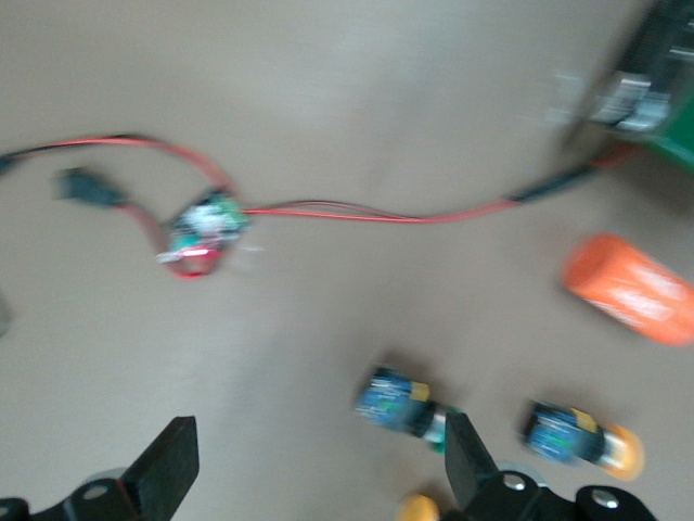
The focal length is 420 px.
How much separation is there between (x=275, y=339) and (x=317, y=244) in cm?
8.2

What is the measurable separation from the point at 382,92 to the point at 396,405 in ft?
0.726

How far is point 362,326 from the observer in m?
0.325

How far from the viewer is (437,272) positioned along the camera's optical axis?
1.027 ft

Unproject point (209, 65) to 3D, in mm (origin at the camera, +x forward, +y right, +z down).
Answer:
(276, -93, -132)

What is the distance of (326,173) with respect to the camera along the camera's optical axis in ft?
0.967

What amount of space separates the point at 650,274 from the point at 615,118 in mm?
108

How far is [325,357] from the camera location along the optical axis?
332 millimetres

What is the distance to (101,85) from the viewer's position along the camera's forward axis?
0.279 meters

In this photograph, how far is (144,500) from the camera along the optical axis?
0.112 m

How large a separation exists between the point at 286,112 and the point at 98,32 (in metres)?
0.131

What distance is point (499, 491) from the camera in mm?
101

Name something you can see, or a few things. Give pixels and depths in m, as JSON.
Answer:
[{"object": "green-capped button", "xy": [401, 404], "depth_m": 0.310}]

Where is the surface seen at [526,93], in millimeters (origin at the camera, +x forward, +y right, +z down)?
(280, 118, -115)

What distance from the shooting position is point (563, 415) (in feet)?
1.061

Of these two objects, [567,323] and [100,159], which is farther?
[567,323]

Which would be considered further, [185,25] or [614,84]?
[185,25]

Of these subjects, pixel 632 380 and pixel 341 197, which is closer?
pixel 341 197
